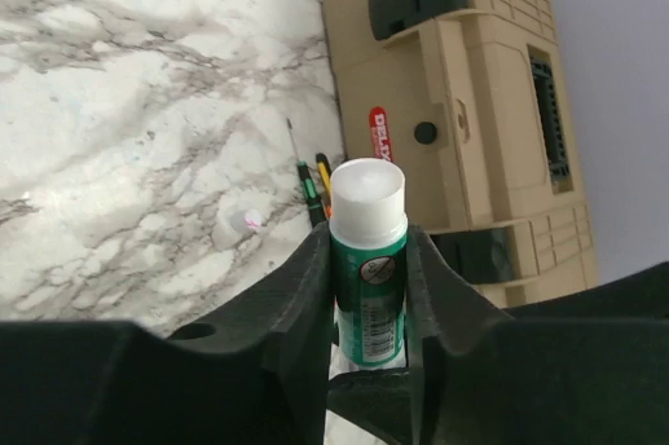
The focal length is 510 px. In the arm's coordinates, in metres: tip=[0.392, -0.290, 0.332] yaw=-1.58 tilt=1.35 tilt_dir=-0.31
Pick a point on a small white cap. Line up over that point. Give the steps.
Small white cap: at (369, 220)
Where the gripper would land: (3, 293)
Gap right in the image ≈ -0.025 m (measured parallel to the ground, though from here the point appears right of the landing spot)
Gap up in the image ≈ -0.003 m
Image right, in the arm's axes = (cos(yaw), sin(yaw)) = (cos(-1.58), sin(-1.58)) = (-0.009, -1.000)
Image up, in the arm's axes = (-sin(yaw), cos(yaw)) = (1.000, -0.009)
Move = gap right × image right + gap up × image up = -0.025 × (-0.009, -1.000) + (-0.003) × (1.000, -0.009) = (-0.003, 0.025) m
Target = tip + move = (0.392, -0.290) + (-0.003, 0.025) = (0.389, -0.265) m
Length of the move = √((-0.003)² + 0.025²) = 0.025 m
Already lined up (within 0.02 m)? 0.025 ≥ 0.02, so no
